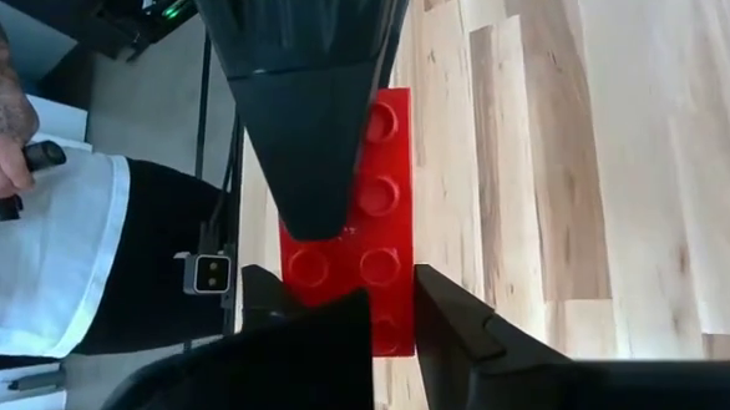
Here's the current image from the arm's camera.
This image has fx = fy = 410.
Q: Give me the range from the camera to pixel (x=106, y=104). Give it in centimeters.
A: The distance from the camera to pixel (x=106, y=104) is 324.7 centimeters.
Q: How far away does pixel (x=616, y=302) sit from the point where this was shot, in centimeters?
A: Pixel (x=616, y=302) is at a depth of 25.8 centimeters.
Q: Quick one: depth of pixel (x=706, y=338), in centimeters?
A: Pixel (x=706, y=338) has a depth from the camera of 22.8 centimeters.
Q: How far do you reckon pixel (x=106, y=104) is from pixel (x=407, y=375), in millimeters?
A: The distance separating pixel (x=106, y=104) and pixel (x=407, y=375) is roughly 3698 millimeters.
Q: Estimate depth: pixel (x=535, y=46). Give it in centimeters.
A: The distance from the camera to pixel (x=535, y=46) is 32.0 centimeters.
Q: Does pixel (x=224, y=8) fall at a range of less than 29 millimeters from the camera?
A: nope
